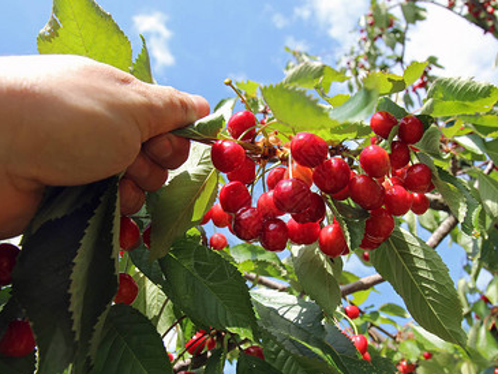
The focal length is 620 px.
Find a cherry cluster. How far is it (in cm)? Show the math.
Pixel: (328, 179)
Endpoints: (218, 195), (429, 174)
Span in the image = sqrt((429 - 218)**2 + (195 - 174)**2) = 212 px
Physical span ~ 11.6 cm
Depth = focal length * physical span / span in the image = 620 * 11.6 / 212 = 33.9 cm
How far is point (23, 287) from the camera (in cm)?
25.4
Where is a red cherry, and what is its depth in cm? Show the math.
Pixel: (4, 261)
Endpoints: (2, 284), (6, 243)
Span in the image = sqrt((6 - 2)**2 + (284 - 243)**2) = 41 px
Physical span ~ 2.0 cm
Depth = focal length * physical span / span in the image = 620 * 2.0 / 41 = 30.2 cm
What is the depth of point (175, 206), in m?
0.313
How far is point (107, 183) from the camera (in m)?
0.280
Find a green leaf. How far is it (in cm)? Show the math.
Pixel: (422, 284)
Endpoints: (389, 238), (463, 343)
Span in the image = sqrt((463 - 389)**2 + (343 - 238)**2) = 128 px
Physical span ~ 7.4 cm
Depth = focal length * physical span / span in the image = 620 * 7.4 / 128 = 35.8 cm
